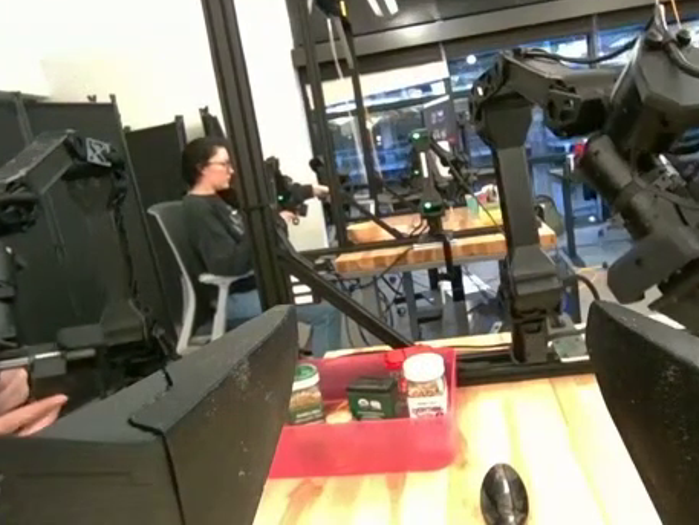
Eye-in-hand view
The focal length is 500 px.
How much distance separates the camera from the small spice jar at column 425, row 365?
Its depth is about 56.1 cm.
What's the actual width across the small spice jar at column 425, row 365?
Maybe 4.2 cm.
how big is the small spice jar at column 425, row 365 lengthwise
6.8 cm.
